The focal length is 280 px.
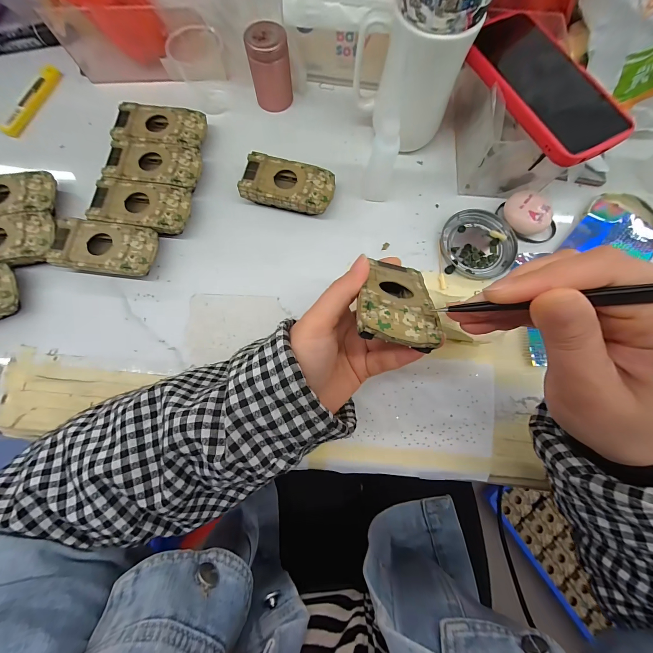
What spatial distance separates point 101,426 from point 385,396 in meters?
0.23

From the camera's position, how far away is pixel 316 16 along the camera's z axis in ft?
0.99

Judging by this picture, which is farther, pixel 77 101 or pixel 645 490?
pixel 77 101

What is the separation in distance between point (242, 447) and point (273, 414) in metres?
0.03

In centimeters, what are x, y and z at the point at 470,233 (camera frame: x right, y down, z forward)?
(15.9, -10.3, 31.3)

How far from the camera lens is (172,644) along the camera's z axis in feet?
0.51

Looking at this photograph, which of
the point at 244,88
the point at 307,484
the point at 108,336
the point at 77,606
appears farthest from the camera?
the point at 307,484

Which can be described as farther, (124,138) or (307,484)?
(307,484)

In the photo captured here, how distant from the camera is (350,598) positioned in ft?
0.79

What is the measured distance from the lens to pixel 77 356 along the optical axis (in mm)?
278

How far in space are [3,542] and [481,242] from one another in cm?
45.9

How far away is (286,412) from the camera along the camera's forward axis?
0.17 metres

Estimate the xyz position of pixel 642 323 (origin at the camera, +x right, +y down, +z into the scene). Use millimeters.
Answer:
(127, -1, 114)

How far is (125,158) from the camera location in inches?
11.88

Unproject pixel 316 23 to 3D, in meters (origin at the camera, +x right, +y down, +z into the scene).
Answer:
(-0.011, -0.328, 0.307)

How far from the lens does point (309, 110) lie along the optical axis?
0.35 meters

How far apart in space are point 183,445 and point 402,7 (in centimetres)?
37.1

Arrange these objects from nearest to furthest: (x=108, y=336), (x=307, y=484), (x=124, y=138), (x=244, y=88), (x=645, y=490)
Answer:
(x=645, y=490) < (x=108, y=336) < (x=124, y=138) < (x=244, y=88) < (x=307, y=484)

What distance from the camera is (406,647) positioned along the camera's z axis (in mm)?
161

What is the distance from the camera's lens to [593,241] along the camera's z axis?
0.30m

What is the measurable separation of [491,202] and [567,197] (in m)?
0.10

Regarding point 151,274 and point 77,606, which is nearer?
point 77,606

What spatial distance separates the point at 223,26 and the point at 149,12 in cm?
8.4
